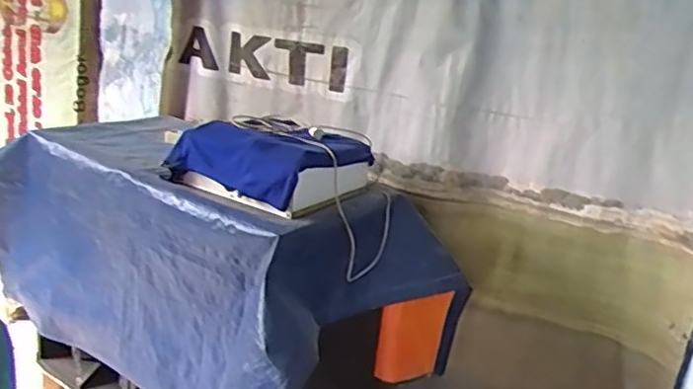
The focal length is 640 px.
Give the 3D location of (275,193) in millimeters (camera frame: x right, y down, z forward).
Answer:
(-183, -4, 1659)

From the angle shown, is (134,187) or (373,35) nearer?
(134,187)

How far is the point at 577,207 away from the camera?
2013 millimetres

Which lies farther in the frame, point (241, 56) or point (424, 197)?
point (241, 56)

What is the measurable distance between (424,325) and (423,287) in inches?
6.10

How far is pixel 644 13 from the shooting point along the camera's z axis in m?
1.81

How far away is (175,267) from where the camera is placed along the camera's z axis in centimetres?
178.3

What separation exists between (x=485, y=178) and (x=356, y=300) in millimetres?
642

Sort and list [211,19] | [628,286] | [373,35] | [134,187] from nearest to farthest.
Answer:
[134,187], [628,286], [373,35], [211,19]

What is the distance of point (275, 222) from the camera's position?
160.6 centimetres

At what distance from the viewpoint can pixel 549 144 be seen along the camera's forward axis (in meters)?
2.05

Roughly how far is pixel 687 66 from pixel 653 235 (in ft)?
1.66

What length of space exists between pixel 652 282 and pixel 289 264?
1.20 meters

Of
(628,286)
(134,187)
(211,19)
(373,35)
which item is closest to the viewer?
(134,187)

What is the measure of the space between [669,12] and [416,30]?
770 mm

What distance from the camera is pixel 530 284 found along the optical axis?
2.19m

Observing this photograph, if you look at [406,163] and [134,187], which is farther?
[406,163]

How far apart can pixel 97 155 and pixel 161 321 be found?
25.21 inches

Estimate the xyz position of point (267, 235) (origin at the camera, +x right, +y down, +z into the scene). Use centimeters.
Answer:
(-19.4, 10.0, 156.0)

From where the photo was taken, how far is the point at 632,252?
78.58 inches

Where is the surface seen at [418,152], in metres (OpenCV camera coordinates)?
(0.246, -0.144, 2.192)

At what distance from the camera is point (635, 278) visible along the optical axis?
2.02 metres

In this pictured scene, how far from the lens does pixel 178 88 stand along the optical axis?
2.83 m
